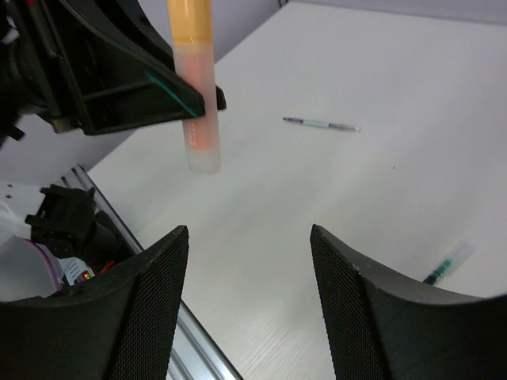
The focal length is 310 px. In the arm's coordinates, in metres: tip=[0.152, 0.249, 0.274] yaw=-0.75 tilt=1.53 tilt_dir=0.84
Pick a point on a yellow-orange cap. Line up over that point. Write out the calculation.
Yellow-orange cap: pixel (188, 15)
Going straight down, the gripper lands at: (327, 344)
Offset right in the picture ≈ -0.007 m
Offset up in the picture ≈ 0.089 m
Picture right, in the arm's axes = (cos(yaw), sin(yaw)) = (cos(-0.75), sin(-0.75)) = (0.732, -0.682)
Picture up, in the arm's axes = (-sin(yaw), cos(yaw)) = (0.682, 0.732)
Move = offset right × picture right + offset up × picture up = -0.007 × (0.732, -0.682) + 0.089 × (0.682, 0.732) = (0.056, 0.070) m
New position = tip + move = (0.152, 0.249) + (0.056, 0.070) = (0.208, 0.319) m
Length of the move = √(0.056² + 0.070²) = 0.090 m
Lined up before moving (within 0.02 m)? 0.090 ≥ 0.02, so no
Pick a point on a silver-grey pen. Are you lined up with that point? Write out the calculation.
Silver-grey pen: pixel (312, 123)
Going straight down, the gripper lands at: (327, 344)
Offset right in the picture ≈ 0.028 m (as if seen from straight overhead; perspective puts the point's pixel left of the landing spot)
Offset up in the picture ≈ 0.354 m
Picture right, in the arm's axes = (cos(yaw), sin(yaw)) = (cos(-0.75), sin(-0.75)) = (0.732, -0.682)
Picture up, in the arm's axes = (-sin(yaw), cos(yaw)) = (0.682, 0.732)
Move = offset right × picture right + offset up × picture up = 0.028 × (0.732, -0.682) + 0.354 × (0.682, 0.732) = (0.262, 0.240) m
New position = tip + move = (0.152, 0.249) + (0.262, 0.240) = (0.414, 0.489) m
Length of the move = √(0.262² + 0.240²) = 0.355 m
Lined up (within 0.02 m)? 0.355 ≥ 0.02, so no
